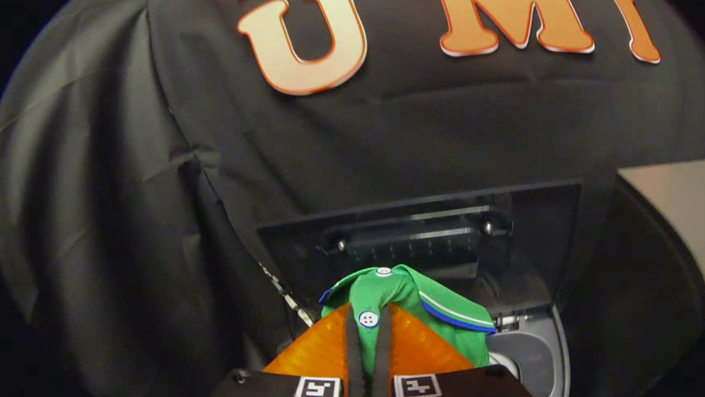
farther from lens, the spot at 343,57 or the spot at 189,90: the spot at 189,90
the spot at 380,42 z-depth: 45 centimetres
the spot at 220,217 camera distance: 72 centimetres
